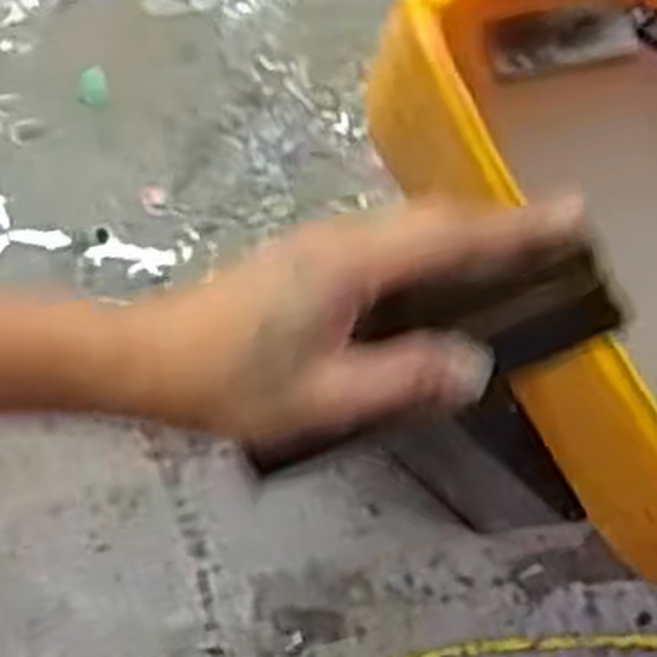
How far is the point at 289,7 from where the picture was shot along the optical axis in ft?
4.139

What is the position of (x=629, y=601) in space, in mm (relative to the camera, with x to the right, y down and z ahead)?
(274, 249, 1199)

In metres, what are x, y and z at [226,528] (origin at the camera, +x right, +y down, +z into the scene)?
(-0.092, 0.181, 1.167)

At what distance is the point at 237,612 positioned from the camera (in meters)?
1.160

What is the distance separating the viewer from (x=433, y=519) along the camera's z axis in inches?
46.62

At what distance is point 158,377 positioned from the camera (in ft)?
1.358

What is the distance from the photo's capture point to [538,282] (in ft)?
1.518

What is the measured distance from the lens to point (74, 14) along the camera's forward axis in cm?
124.7

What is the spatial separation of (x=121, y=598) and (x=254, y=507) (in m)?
0.144

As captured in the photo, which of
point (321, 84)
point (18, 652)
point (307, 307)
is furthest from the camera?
point (321, 84)

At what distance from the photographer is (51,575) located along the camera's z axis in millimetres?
1145

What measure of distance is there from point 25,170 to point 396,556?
51.2cm

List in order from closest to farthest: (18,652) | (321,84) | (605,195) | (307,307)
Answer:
1. (307,307)
2. (605,195)
3. (18,652)
4. (321,84)

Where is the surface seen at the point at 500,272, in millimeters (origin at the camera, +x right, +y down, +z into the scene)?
(61, -20, 463)

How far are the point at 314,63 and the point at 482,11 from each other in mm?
501

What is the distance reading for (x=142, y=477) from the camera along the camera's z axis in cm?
116.6

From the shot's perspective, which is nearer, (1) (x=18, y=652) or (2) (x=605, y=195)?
(2) (x=605, y=195)

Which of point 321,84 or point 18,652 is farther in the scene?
point 321,84

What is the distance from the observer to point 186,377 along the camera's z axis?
416 millimetres

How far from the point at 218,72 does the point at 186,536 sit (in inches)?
17.63

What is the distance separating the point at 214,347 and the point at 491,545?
2.675 feet

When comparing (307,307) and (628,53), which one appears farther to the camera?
(628,53)

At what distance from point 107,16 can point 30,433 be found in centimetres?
41.5
